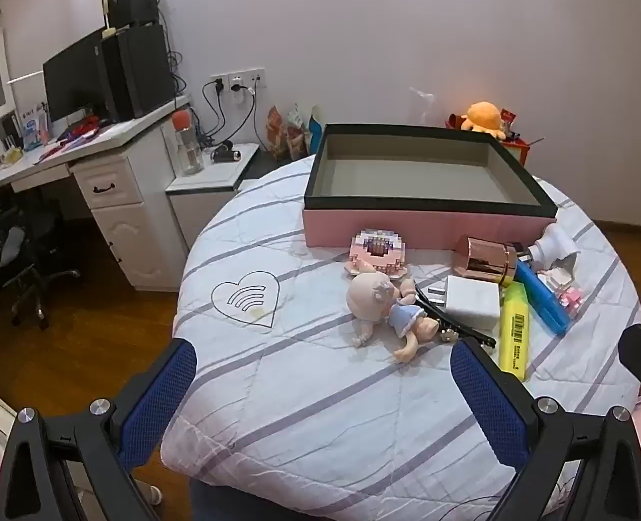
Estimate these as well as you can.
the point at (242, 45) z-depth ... 102.3 cm
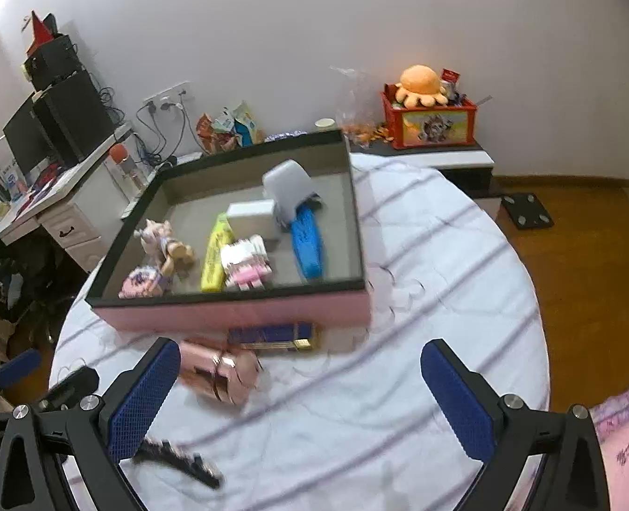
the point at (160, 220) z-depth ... 38.0 cm
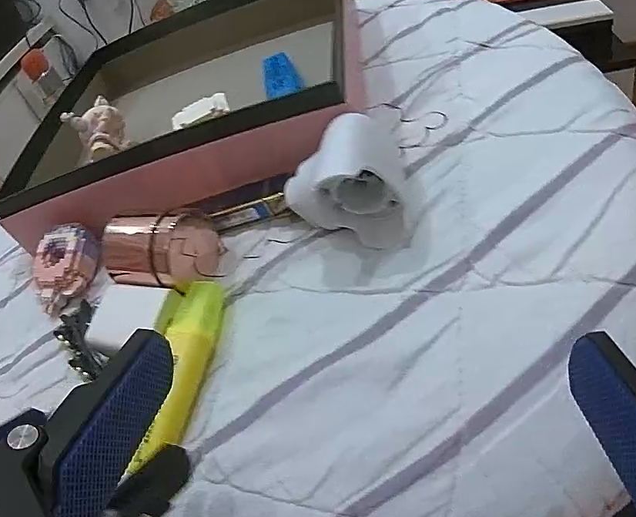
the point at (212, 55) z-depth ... 43.5 cm
